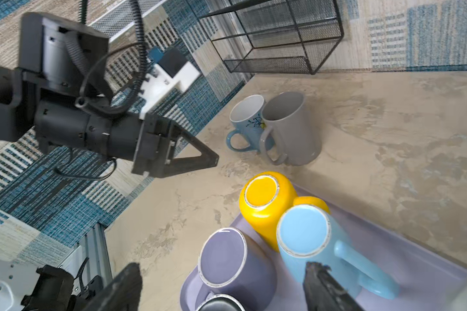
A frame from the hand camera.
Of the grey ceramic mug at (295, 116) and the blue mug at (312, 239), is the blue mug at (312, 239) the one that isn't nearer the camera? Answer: no
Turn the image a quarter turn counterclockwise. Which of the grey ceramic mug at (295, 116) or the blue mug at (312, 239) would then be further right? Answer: the blue mug
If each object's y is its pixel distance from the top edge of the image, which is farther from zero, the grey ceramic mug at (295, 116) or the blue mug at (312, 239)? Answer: the blue mug
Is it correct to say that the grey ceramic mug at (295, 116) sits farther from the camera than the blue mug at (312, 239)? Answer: yes
